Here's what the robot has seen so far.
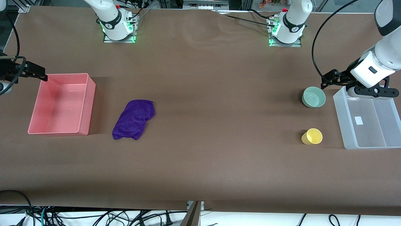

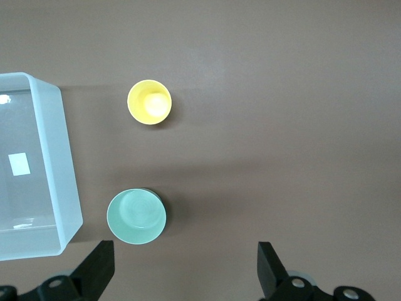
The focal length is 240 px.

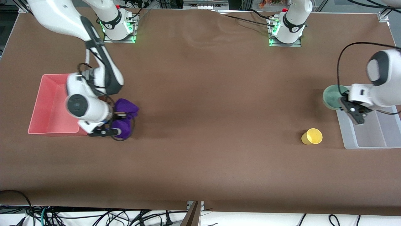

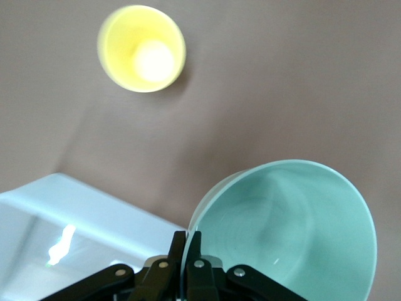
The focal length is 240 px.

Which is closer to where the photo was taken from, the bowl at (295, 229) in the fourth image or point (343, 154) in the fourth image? The bowl at (295, 229) in the fourth image.
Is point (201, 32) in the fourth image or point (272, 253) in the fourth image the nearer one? Point (272, 253) in the fourth image.
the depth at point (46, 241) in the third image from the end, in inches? Around 18.6in.
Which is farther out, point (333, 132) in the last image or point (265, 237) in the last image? Point (333, 132) in the last image.
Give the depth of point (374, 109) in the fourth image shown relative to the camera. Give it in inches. Around 13.2in.
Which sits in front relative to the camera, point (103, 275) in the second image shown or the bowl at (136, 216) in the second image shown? Point (103, 275) in the second image shown.
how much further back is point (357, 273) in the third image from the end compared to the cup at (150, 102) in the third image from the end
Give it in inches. Around 3.5in.
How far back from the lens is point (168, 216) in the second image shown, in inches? Around 21.5in.
